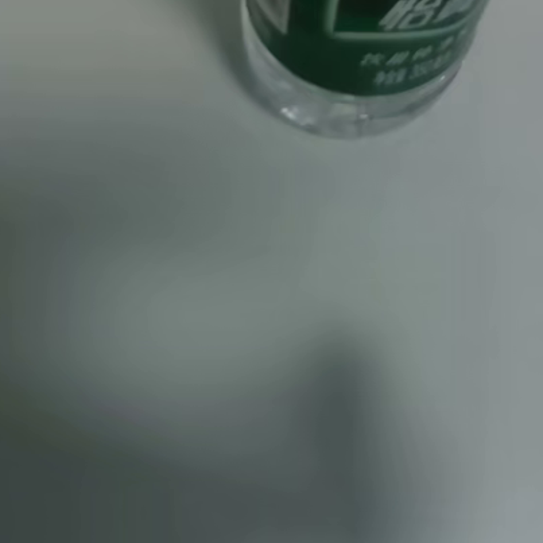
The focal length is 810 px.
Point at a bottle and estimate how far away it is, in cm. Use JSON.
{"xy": [353, 54], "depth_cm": 18.0}
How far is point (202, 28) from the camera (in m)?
0.226
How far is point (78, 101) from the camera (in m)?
0.215
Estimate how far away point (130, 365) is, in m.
0.188
